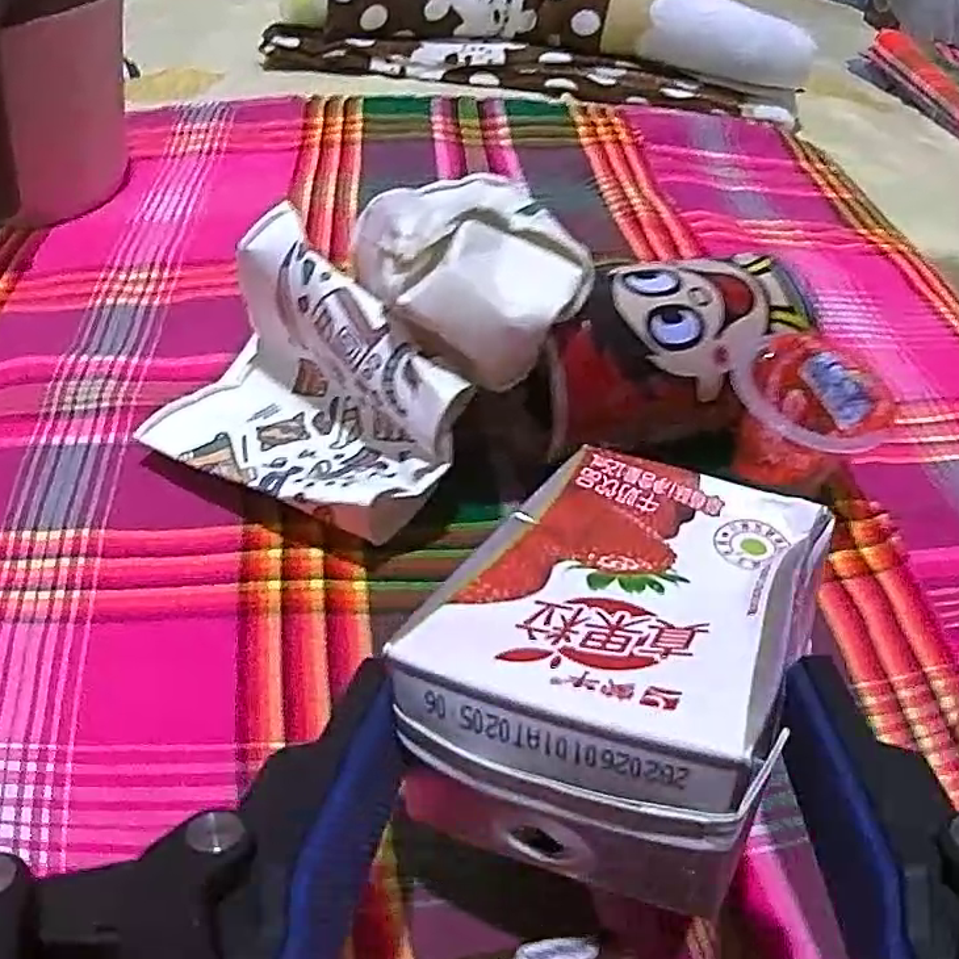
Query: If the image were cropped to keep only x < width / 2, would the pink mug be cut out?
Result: No
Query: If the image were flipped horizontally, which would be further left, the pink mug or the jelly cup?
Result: The jelly cup
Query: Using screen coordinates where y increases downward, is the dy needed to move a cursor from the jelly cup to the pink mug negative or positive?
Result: Negative
